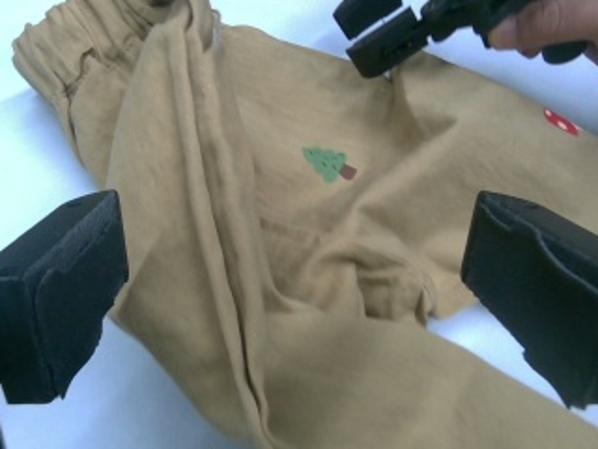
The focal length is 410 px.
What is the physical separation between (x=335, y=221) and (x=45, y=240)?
12.9cm

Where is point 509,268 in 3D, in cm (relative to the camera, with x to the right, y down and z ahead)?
(4.3, 0.9, 8.6)

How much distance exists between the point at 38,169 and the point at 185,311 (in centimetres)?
13.4

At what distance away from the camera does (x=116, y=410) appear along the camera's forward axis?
5.65 inches

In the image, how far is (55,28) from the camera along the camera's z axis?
18.4 centimetres

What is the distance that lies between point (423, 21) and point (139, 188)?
0.598 feet

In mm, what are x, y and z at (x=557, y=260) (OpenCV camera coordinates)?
(46, 6, 75)

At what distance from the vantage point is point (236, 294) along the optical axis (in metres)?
0.123

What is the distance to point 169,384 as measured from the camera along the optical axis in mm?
153

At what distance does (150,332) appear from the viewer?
0.122m

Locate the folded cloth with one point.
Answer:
(271, 281)

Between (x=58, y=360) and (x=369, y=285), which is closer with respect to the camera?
(x=58, y=360)

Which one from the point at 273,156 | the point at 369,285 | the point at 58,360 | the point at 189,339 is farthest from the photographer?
the point at 273,156

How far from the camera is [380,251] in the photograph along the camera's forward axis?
17.2 centimetres

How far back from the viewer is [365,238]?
175 mm

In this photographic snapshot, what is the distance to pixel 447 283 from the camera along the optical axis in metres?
0.199

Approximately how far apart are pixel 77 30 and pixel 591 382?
0.225 m

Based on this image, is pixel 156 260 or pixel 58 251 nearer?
pixel 58 251
